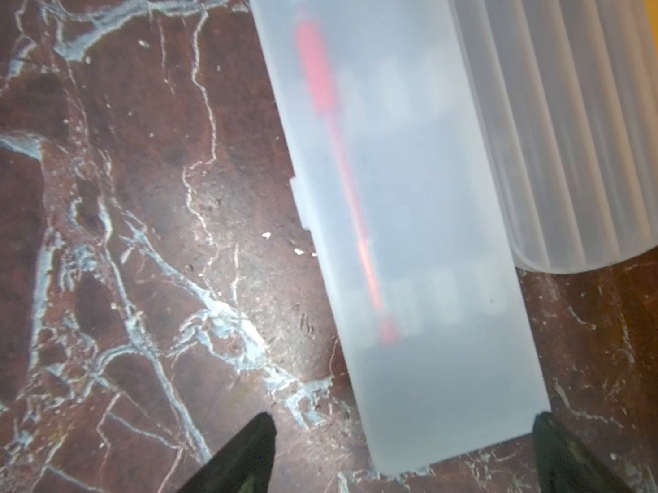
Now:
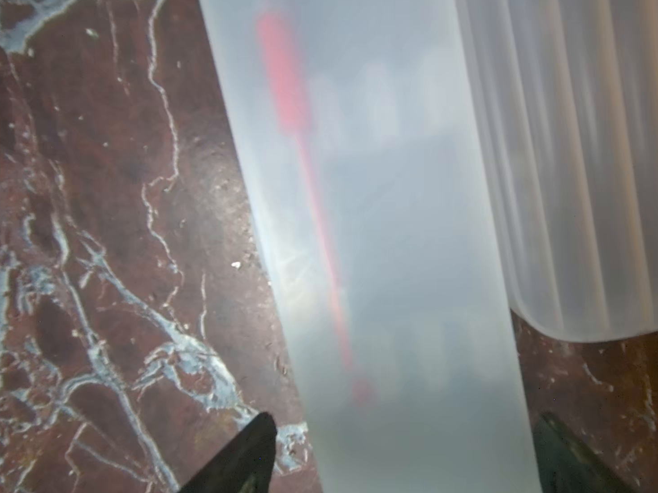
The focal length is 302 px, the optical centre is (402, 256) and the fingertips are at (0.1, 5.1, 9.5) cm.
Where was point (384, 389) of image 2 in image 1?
[408, 328]
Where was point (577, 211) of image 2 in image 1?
[553, 174]
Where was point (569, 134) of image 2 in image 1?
[542, 114]
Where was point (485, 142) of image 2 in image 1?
[476, 124]
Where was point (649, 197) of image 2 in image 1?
[607, 161]
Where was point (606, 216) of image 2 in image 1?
[575, 176]
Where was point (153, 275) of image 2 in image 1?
[190, 248]
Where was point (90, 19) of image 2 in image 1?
[143, 33]
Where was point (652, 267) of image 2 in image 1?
[614, 213]
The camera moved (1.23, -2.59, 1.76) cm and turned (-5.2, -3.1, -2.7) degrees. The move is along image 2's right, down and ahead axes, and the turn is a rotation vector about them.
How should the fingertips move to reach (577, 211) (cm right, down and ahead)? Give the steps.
Match in image 1: (553, 174)
Lens distortion: small
Without the rotation = (553, 174) rotated by (5.2, 3.1, 2.7) degrees = (583, 149)
Parallax in y = 149 - 211 = -62 px
Pixels from centre = 149 - 256 = -107 px
Depth = (focal length × move down - pixels from centre × move ahead) / parallax = (302 × (-2.59) - (-107) × 1.76) / (-62) = (-782.18 - (-188.32)) / (-62) = -593.86 / (-62) = 9.6 cm
Right of the camera = (x - centre x) × depth / focal length = (577 - 402) × 9.6 / 302 = 5.6 cm
Down from the camera = (y - centre y) × depth / focal length = (211 - 256) × 9.6 / 302 = -1.4 cm
From the fingertips = (right, down, depth) - fingertips = (5.6, -1.4, 9.6) - (0.1, 5.1, 9.5) = (5.5, -6.5, 0.1) cm
Would closing now pinch that exact spot? no
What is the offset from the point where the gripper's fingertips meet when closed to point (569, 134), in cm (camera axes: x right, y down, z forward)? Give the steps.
Match in image 1: (542, 114)
Lens distortion: small
Without the rotation = (542, 114) rotated by (5.2, 3.1, 2.7) degrees = (578, 82)
Parallax in y = 82 - 134 = -52 px
Pixels from centre = 82 - 256 = -174 px
Depth = (focal length × move down - pixels from centre × move ahead) / parallax = (302 × (-2.59) - (-174) × 1.76) / (-52) = (-782.18 - (-306.24)) / (-52) = -475.94 / (-52) = 9.2 cm
Right of the camera ≈ 5.1 cm
Down from the camera ≈ -3.5 cm
From the fingertips = (right, down, depth) - fingertips = (5.1, -3.5, 9.2) - (0.1, 5.1, 9.5) = (5.0, -8.6, -0.3) cm
Would closing now pinch that exact spot? no
